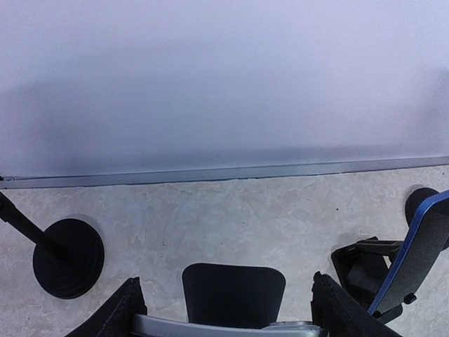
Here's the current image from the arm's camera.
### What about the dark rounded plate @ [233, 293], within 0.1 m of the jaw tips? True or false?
true

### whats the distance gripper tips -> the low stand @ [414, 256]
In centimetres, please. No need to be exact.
My estimate: 17 cm.

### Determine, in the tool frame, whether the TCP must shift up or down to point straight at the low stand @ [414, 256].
Move the gripper down.

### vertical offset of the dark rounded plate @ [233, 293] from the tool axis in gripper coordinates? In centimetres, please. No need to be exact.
Shift 5 cm down.

